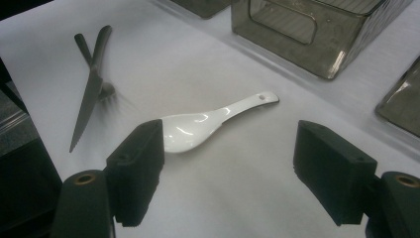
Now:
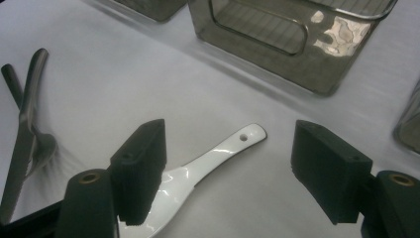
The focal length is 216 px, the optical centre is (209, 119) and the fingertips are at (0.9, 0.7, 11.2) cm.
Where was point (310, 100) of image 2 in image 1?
[315, 83]
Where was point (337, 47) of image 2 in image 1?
[337, 38]
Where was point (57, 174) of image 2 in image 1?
[115, 110]
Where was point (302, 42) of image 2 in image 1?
[313, 34]
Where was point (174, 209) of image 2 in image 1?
[203, 138]
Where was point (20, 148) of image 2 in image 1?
[91, 86]
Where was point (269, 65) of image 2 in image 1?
[287, 55]
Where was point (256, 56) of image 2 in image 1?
[277, 46]
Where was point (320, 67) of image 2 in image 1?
[325, 58]
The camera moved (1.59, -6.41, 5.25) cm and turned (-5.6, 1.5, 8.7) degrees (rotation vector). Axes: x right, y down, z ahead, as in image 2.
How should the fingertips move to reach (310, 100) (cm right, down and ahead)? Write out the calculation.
Same point in image 1: (315, 83)
Lens distortion: small
With the camera's turn undone = (315, 83) rotated by (5.6, -1.5, -8.7) degrees = (302, 46)
Parallax in y = 46 - 100 = -54 px
Pixels from centre = 46 - 119 = -73 px
Depth = (focal length · move down - pixels from centre · move ahead) / parallax = (216 · (-6.41) - (-73) · 5.25) / (-54) = (-1384.56 - (-383.25)) / (-54) = -1001.31 / (-54) = 18.5 cm
Right of the camera = (x - centre x) · depth / focal length = (310 - 209) · 18.5 / 216 = 8.7 cm
Down from the camera = (y - centre y) · depth / focal length = (100 - 119) · 18.5 / 216 = -1.6 cm
Offset = (right, down, depth) - fingertips = (8.7, -1.6, 18.5) - (0.9, 0.7, 11.2) = (7.8, -2.3, 7.3) cm
Would the fingertips close on that exact spot? no
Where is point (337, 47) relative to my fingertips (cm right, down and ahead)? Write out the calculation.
Same point in image 1: (337, 38)
Lens distortion: small
With the camera's turn undone = (337, 38) rotated by (5.6, -1.5, -8.7) degrees = (320, -5)
Parallax in y = -5 - 47 = -52 px
Pixels from centre = -5 - 119 = -124 px
Depth = (focal length · move down - pixels from centre · move ahead) / parallax = (216 · (-6.41) - (-124) · 5.25) / (-52) = (-1384.56 - (-651)) / (-52) = -733.56 / (-52) = 14.1 cm
Right of the camera = (x - centre x) · depth / focal length = (337 - 209) · 14.1 / 216 = 8.4 cm
Down from the camera = (y - centre y) · depth / focal length = (47 - 119) · 14.1 / 216 = -4.7 cm
Offset = (right, down, depth) - fingertips = (8.4, -4.7, 14.1) - (0.9, 0.7, 11.2) = (7.5, -5.4, 2.9) cm
Would the fingertips close on that exact spot? no
